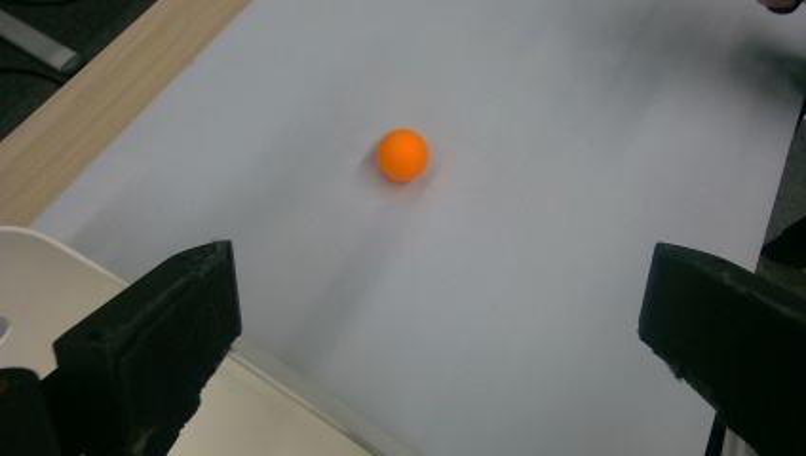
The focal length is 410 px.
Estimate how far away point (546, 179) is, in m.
0.349
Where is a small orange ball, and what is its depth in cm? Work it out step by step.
Position in the image: (402, 147)
Endpoints: (377, 155), (428, 155)
Span in the image = 428 - 377 = 51 px
True span ~ 3.9 cm
Depth = focal length * true span / span in the image = 410 * 3.9 / 51 = 31.4 cm
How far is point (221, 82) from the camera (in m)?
0.377
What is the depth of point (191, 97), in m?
0.370
